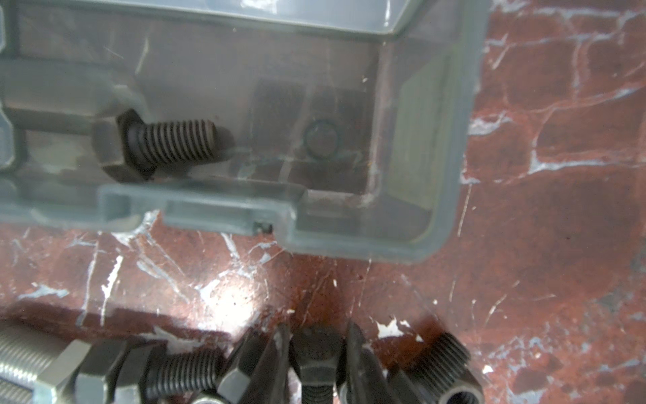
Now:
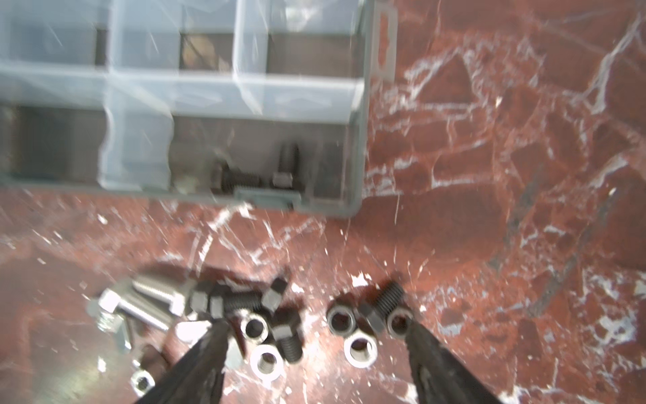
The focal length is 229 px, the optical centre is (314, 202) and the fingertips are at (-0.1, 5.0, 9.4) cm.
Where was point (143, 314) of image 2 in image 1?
out of view
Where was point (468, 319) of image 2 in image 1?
[554, 383]
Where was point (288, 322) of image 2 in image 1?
out of view
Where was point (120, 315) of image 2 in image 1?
out of view
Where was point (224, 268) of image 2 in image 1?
[150, 311]
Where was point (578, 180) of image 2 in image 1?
out of view
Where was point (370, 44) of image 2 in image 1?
out of view
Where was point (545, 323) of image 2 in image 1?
out of view
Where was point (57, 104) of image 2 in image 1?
out of view
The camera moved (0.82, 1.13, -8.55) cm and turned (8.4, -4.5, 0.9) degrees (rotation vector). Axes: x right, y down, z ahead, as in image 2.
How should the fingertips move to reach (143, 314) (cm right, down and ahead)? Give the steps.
Same point in image 1: out of view, so can't triangulate
Depth ≈ 17.3 cm
Right of the camera ≈ -12.9 cm
Down from the camera ≈ 7.9 cm
From the fingertips = (right, down, depth) - fingertips = (-12.9, 7.9, 17.3) - (-0.1, 5.0, 9.4) = (-12.8, 2.9, 7.9) cm
Would the fingertips close on that exact spot? no
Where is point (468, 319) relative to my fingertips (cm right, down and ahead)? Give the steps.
Same point in image 1: (554, 383)
Lens distortion: small
Without the rotation = (554, 383) rotated by (-8.4, 4.5, -0.9) degrees = (642, 464)
Disparity in x = 642 - 468 = 174 px
Pixels from centre = 642 - 314 = 328 px
Depth = (focal length * move right - pixels from centre * move ahead) / disparity = (229 * 0.82 - 328 * (-8.55)) / 174 = (187.78 - (-2804.4)) / 174 = 2992.18 / 174 = 17.2 cm
Right of the camera ≈ 11.7 cm
Down from the camera ≈ 8.2 cm
From the fingertips = (right, down, depth) - fingertips = (11.7, 8.2, 17.2) - (-0.1, 5.0, 9.4) = (11.8, 3.2, 7.8) cm
Would the fingertips close on that exact spot? no
